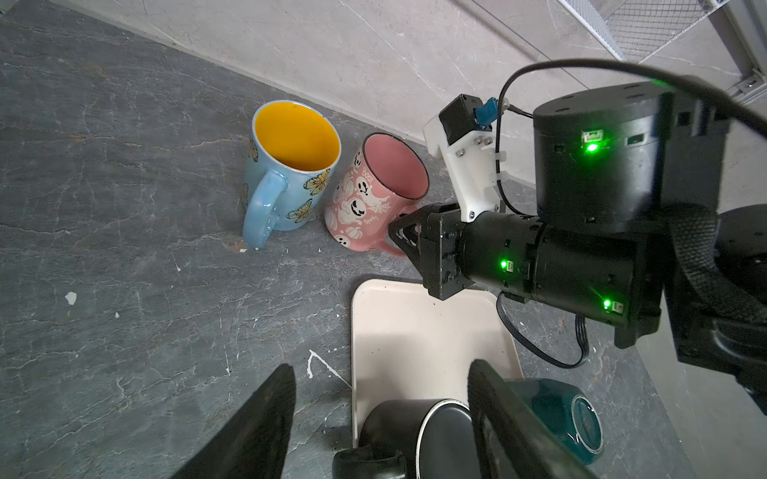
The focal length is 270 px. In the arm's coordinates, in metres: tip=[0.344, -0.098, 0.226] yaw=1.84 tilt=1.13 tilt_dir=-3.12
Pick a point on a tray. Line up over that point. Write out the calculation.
Tray: at (414, 332)
Spot straight below the gripper: (274, 410)
Error right in the image ≈ 0.160 m
Error up in the image ≈ 0.082 m
Image right, in the arm's axes = (cos(yaw), sin(yaw)) = (cos(1.84), sin(1.84)) = (-0.266, 0.964)
Image up, in the arm's axes = (-sin(yaw), cos(yaw)) = (-0.964, -0.266)
Move = error right * image right + error up * image up = 0.160 * (-0.266, 0.964) + 0.082 * (-0.964, -0.266) = (-0.122, 0.132) m
New position = tip + move = (0.344, -0.098) + (-0.122, 0.132) = (0.222, 0.034) m
Distance to move = sqrt((-0.122)^2 + 0.132^2) = 0.180 m
Lined up before moving (within 0.02 m)? 0.180 >= 0.02, so no
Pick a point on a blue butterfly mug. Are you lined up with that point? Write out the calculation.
Blue butterfly mug: at (291, 173)
Spot straight below the gripper: (274, 410)
Error right in the image ≈ -0.039 m (measured parallel to the ground, though from here the point appears right of the landing spot)
Error up in the image ≈ 0.162 m
Image right, in the arm's axes = (cos(yaw), sin(yaw)) = (cos(1.84), sin(1.84)) = (-0.266, 0.964)
Image up, in the arm's axes = (-sin(yaw), cos(yaw)) = (-0.964, -0.266)
Move = error right * image right + error up * image up = -0.039 * (-0.266, 0.964) + 0.162 * (-0.964, -0.266) = (-0.146, -0.081) m
New position = tip + move = (0.344, -0.098) + (-0.146, -0.081) = (0.198, -0.179) m
Distance to move = sqrt((-0.146)^2 + (-0.081)^2) = 0.167 m
Lined up (within 0.02 m)? 0.167 >= 0.02, so no
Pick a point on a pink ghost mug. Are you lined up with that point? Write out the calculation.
Pink ghost mug: at (373, 195)
Spot straight below the gripper: (274, 410)
Error right in the image ≈ 0.041 m
Error up in the image ≈ 0.169 m
Image right, in the arm's axes = (cos(yaw), sin(yaw)) = (cos(1.84), sin(1.84)) = (-0.266, 0.964)
Image up, in the arm's axes = (-sin(yaw), cos(yaw)) = (-0.964, -0.266)
Move = error right * image right + error up * image up = 0.041 * (-0.266, 0.964) + 0.169 * (-0.964, -0.266) = (-0.174, -0.005) m
New position = tip + move = (0.344, -0.098) + (-0.174, -0.005) = (0.170, -0.103) m
Distance to move = sqrt((-0.174)^2 + (-0.005)^2) = 0.174 m
Lined up (within 0.02 m)? 0.174 >= 0.02, so no
